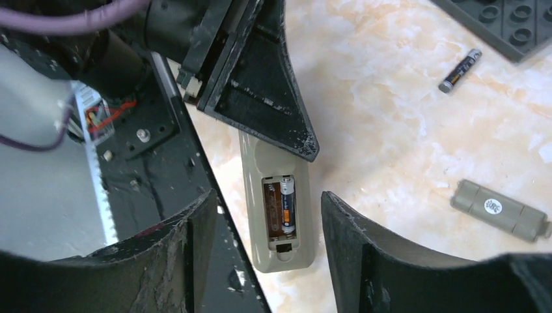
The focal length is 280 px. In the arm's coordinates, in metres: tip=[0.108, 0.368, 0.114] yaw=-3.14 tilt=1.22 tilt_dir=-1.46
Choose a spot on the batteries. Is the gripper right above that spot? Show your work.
Batteries: pixel (288, 207)
Going straight down, the gripper lands at: (295, 214)
Offset right in the picture ≈ -0.005 m
Offset up in the picture ≈ 0.004 m
Picture right, in the arm's axes = (cos(yaw), sin(yaw)) = (cos(-3.14), sin(-3.14)) = (-1.000, -0.002)
Picture up, in the arm's axes = (-sin(yaw), cos(yaw)) = (0.002, -1.000)
Move = offset right × picture right + offset up × picture up = -0.005 × (-1.000, -0.002) + 0.004 × (0.002, -1.000) = (0.005, -0.004) m
Goal = tip + move = (0.108, 0.368) + (0.005, -0.004) = (0.113, 0.364) m
Distance to move = √(0.005² + (-0.004)²) = 0.006 m
Lined up (within 0.02 m)? 0.006 < 0.02, so yes
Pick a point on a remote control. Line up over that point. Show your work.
Remote control: pixel (276, 225)
Going straight down, the gripper lands at: (295, 214)
Offset right in the picture ≈ -0.015 m
Offset up in the picture ≈ -0.008 m
Picture right, in the arm's axes = (cos(yaw), sin(yaw)) = (cos(-3.14), sin(-3.14)) = (-1.000, -0.002)
Picture up, in the arm's axes = (-sin(yaw), cos(yaw)) = (0.002, -1.000)
Move = offset right × picture right + offset up × picture up = -0.015 × (-1.000, -0.002) + (-0.008) × (0.002, -1.000) = (0.015, 0.008) m
Goal = tip + move = (0.108, 0.368) + (0.015, 0.008) = (0.123, 0.376) m
Distance to move = √(0.015² + 0.008²) = 0.017 m
Lined up to begin with (within 0.02 m)? 0.017 < 0.02, so yes
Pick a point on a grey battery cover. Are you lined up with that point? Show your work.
Grey battery cover: pixel (500, 208)
Going straight down, the gripper lands at: (295, 214)
Offset right in the picture ≈ 0.146 m
Offset up in the picture ≈ 0.003 m
Picture right, in the arm's axes = (cos(yaw), sin(yaw)) = (cos(-3.14), sin(-3.14)) = (-1.000, -0.002)
Picture up, in the arm's axes = (-sin(yaw), cos(yaw)) = (0.002, -1.000)
Move = offset right × picture right + offset up × picture up = 0.146 × (-1.000, -0.002) + 0.003 × (0.002, -1.000) = (-0.146, -0.003) m
Goal = tip + move = (0.108, 0.368) + (-0.146, -0.003) = (-0.038, 0.365) m
Distance to move = √((-0.146)² + (-0.003)²) = 0.146 m
Lined up (within 0.02 m)? 0.146 ≥ 0.02, so no
